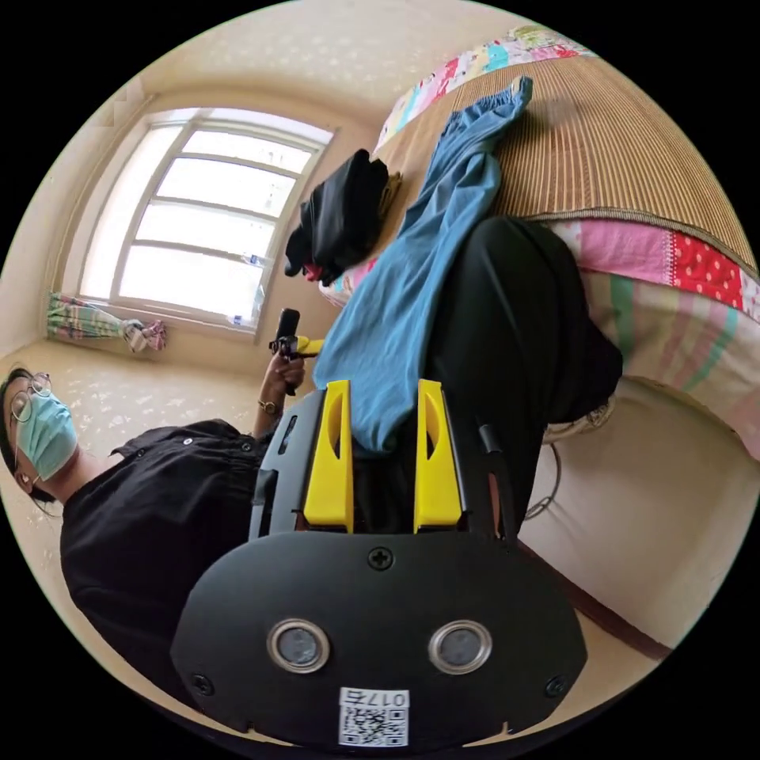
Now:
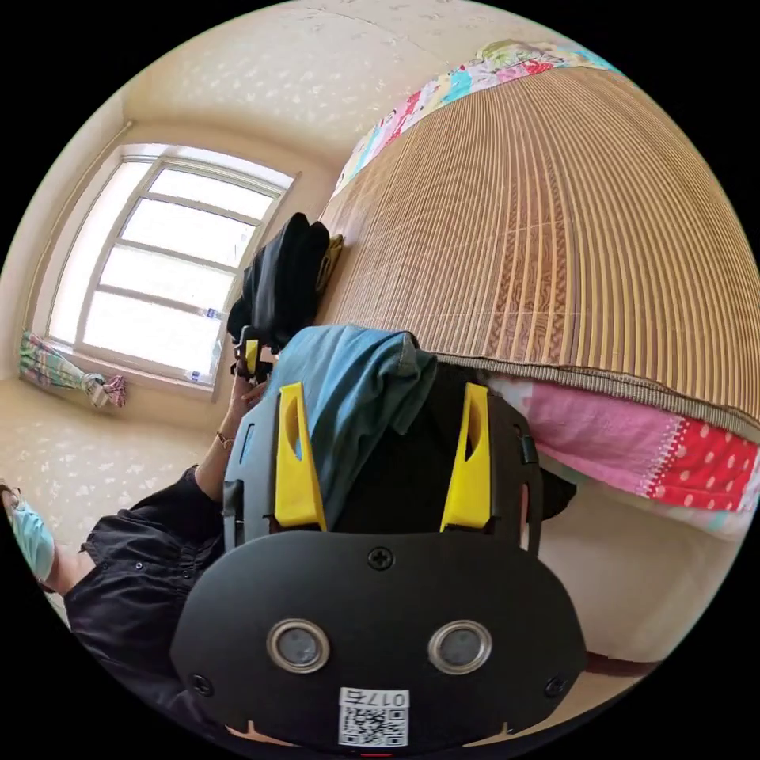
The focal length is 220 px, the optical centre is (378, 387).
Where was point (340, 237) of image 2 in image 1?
[397, 174]
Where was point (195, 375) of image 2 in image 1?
[237, 319]
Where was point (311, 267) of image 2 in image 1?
[374, 194]
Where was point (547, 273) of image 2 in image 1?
[576, 170]
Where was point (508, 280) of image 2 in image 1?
[553, 175]
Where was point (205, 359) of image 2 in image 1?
[247, 305]
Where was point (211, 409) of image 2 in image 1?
[254, 351]
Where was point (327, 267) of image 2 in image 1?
[388, 196]
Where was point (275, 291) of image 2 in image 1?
[344, 210]
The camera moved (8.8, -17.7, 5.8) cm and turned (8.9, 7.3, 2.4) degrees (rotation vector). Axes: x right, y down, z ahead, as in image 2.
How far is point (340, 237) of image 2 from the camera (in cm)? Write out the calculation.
Same point in image 1: (397, 174)
Lens distortion: too large to triangulate
Estimated depth ≈ 62.4 cm
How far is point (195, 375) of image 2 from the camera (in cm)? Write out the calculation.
Same point in image 1: (237, 319)
Lens distortion: too large to triangulate
Estimated depth ≈ 138.8 cm
